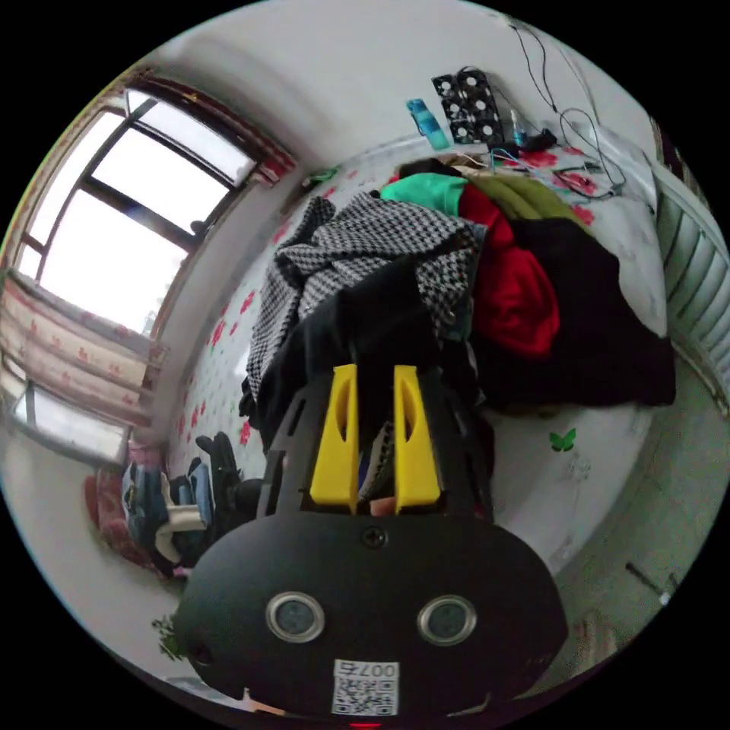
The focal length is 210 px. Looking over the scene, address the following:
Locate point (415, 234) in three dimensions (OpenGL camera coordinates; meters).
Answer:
(0.069, 0.194, -0.257)

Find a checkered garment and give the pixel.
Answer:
[342,243]

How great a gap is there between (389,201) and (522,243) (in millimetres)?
233

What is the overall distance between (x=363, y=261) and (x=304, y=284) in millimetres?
114

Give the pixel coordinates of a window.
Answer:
(137, 220)

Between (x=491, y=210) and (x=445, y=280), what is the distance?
20.5cm

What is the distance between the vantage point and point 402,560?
4.0 cm

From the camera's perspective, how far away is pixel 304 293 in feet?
1.016

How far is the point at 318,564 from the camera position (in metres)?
0.039

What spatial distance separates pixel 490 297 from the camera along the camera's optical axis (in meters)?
0.230

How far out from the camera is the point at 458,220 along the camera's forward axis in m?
0.229

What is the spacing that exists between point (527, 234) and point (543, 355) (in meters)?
0.210

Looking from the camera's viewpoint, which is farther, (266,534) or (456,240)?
(456,240)

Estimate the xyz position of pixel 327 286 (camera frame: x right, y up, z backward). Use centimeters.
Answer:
(-5.3, 11.9, -27.4)

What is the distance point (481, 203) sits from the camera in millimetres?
266

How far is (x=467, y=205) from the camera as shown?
0.270m

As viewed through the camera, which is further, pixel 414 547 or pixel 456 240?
pixel 456 240

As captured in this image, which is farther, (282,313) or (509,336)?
(282,313)

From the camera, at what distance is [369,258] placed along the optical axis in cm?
26.0
